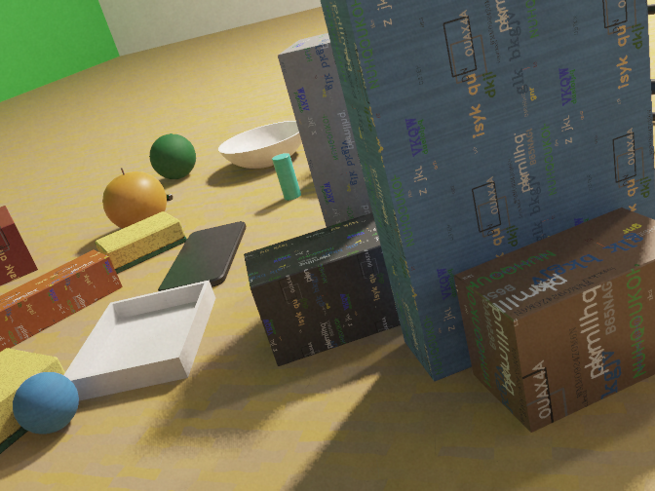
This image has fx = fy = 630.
depth from camera for the box at (18, 315)
Give it in inches. Round it. Write numbers in words.

Twenty-five inches

Does the gap between the lens and the ball at (45, 402) exceed 8 inches? Write 1 for yes and 0 for no.

1

Identify the one closer to the camera: the tray at (143, 341) or point (286, 441).

Point (286, 441)

Find the depth of point (436, 231). Give it in inches. Round it. Write numbers in words.

Fifteen inches

I need to know if point (632, 332) is closer than 8.1 inches to the camera. Write 1 for yes and 0 for no.

0

Depth to point (348, 449), please. Give it in inches. Round it. Write numbers in words.

Fifteen inches

Could you estimate how far point (651, 404) is from the camera in inches? Round it. Write numbers in words.

Fourteen inches

